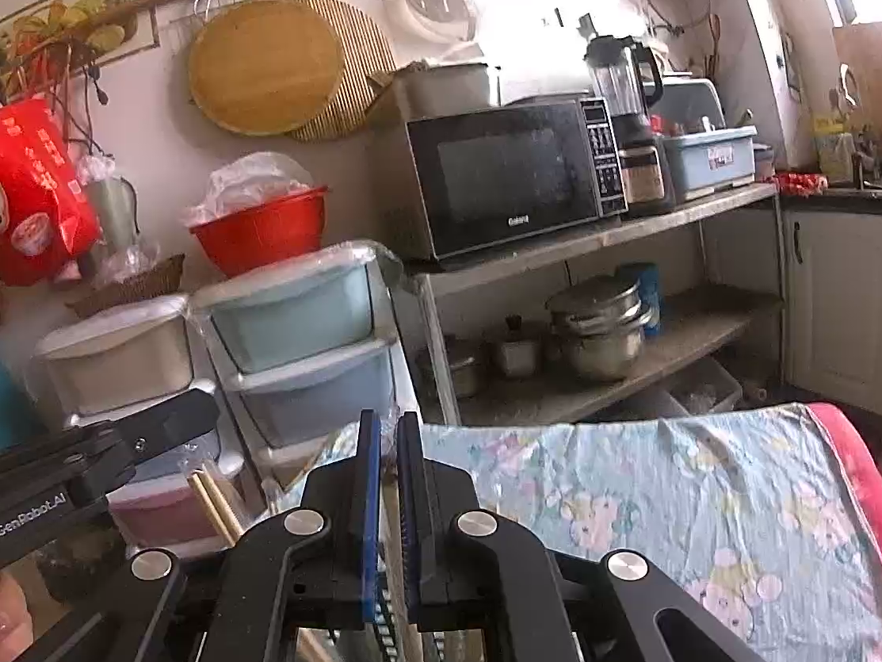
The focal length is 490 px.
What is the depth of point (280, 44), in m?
1.027
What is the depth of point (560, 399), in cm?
101.1
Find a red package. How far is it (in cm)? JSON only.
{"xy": [15, 174], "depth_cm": 74.7}
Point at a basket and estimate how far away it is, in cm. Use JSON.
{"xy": [283, 227], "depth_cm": 83.8}
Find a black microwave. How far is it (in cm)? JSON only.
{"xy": [468, 181], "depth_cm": 85.6}
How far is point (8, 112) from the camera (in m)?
0.742
